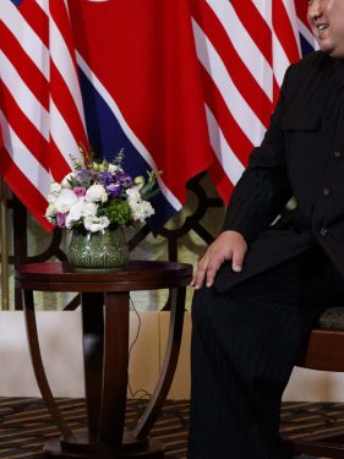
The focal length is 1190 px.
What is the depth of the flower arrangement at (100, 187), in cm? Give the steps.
Opposite edges: (49, 190), (158, 190)
Real size ≈ 30.4 cm
Size in pixels = 158 − 49 = 109 px
Distance = focal length × real size / size in pixels = 1190 × 30.4 / 109 = 331.9 cm
